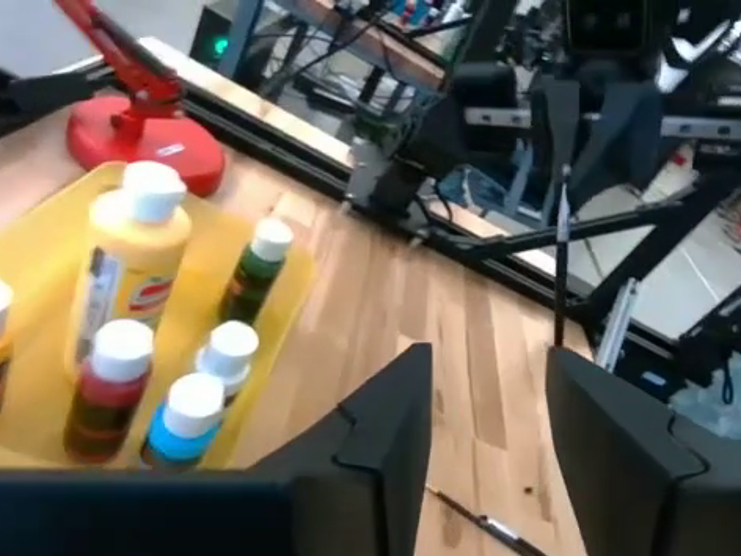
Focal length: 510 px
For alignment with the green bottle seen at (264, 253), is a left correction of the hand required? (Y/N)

Y

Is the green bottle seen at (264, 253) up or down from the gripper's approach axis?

down

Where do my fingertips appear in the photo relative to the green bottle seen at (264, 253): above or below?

below

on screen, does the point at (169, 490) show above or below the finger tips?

below

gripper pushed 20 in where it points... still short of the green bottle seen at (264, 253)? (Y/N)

N

